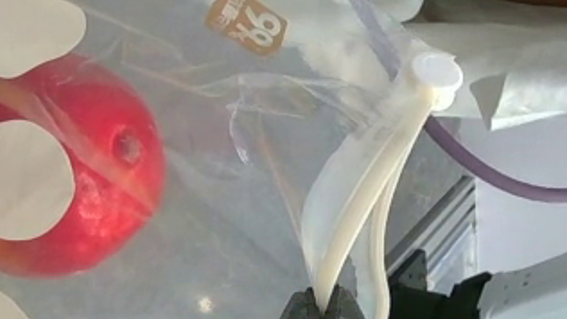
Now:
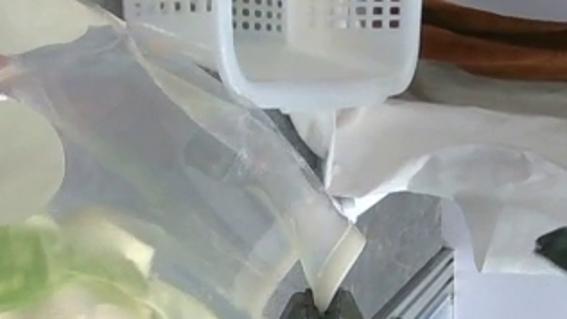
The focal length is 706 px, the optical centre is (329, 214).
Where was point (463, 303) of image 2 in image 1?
[485, 232]
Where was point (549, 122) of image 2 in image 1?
out of view
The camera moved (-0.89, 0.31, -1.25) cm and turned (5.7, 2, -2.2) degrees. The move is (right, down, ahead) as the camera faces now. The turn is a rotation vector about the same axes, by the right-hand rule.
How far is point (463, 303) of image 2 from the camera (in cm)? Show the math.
Match in image 1: (485, 232)
Lens distortion: small
Without the rotation = (485, 232) rotated by (-5.7, -2, 2.2) degrees = (458, 308)
Shift in x = 458 − 463 = -5 px, too small to triangulate
Estimated depth ≈ 108.1 cm
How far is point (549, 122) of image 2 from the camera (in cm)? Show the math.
Match in image 1: out of view, so can't triangulate
Estimated depth ≈ 63.0 cm
